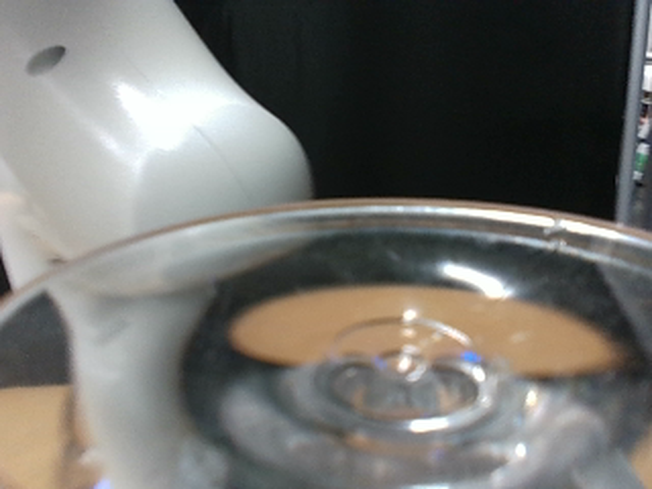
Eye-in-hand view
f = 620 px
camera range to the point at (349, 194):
68.3cm.
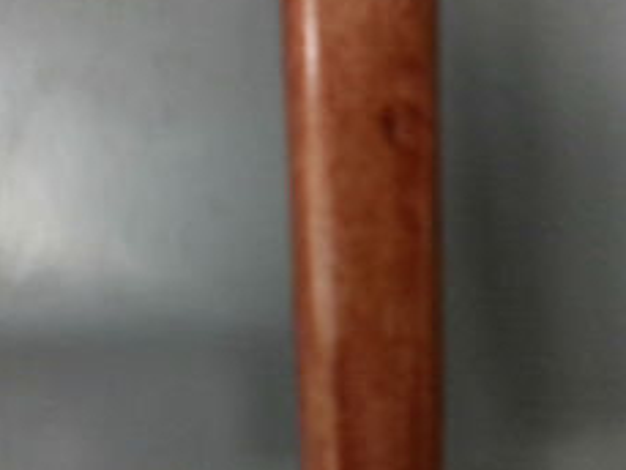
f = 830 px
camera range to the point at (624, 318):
8.8cm.
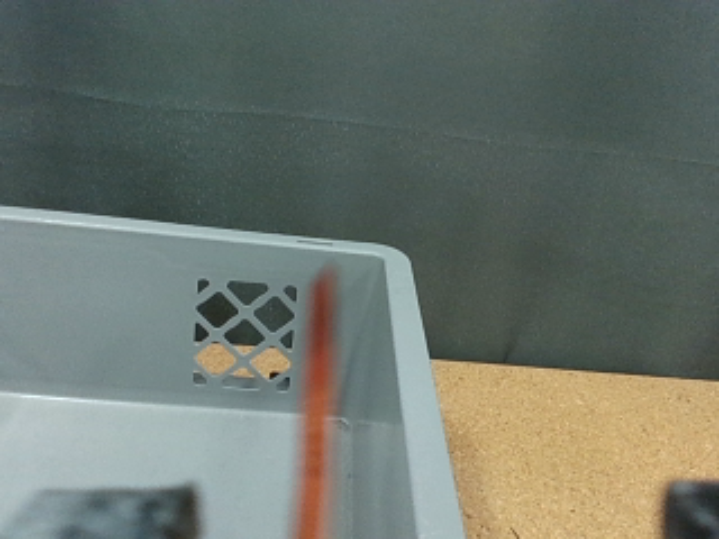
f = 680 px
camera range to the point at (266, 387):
43.9cm.
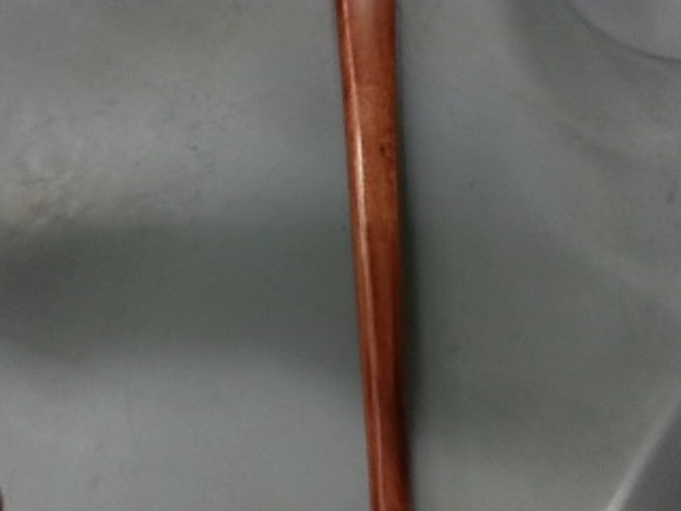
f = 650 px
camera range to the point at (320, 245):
14.0cm.
